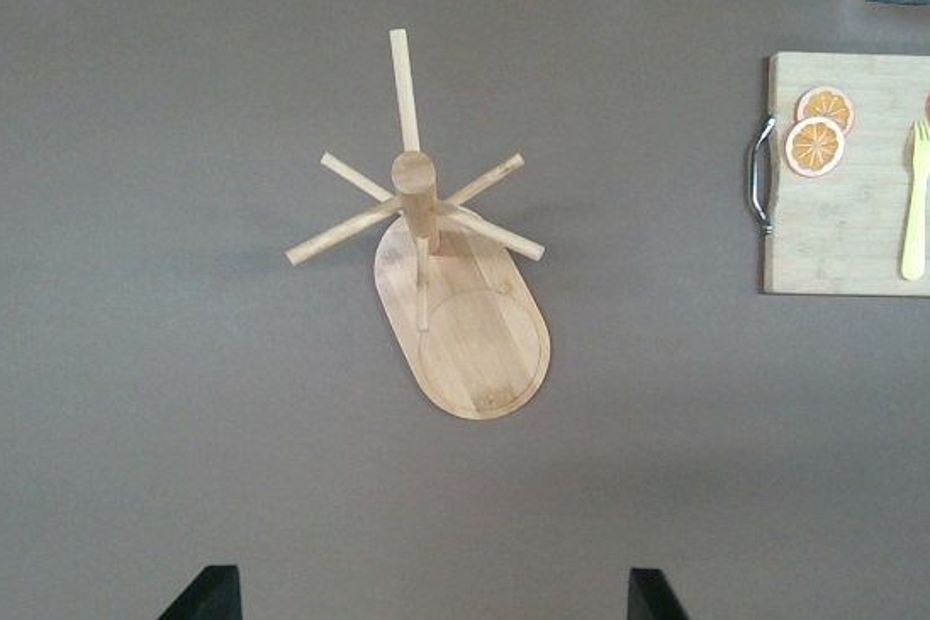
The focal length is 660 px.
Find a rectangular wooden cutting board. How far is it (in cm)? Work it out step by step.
Pixel: (837, 238)
Opposite edges: (888, 295), (891, 57)
Apparent span = sqrt((891 - 888)**2 + (295 - 57)**2) = 238 px
Physical span ~ 23.7 cm
Distance from the camera = focal length * physical span / apparent span = 660 * 23.7 / 238 = 65.7 cm
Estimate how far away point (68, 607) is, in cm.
64.4
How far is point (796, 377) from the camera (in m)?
0.68
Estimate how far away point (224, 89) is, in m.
0.63
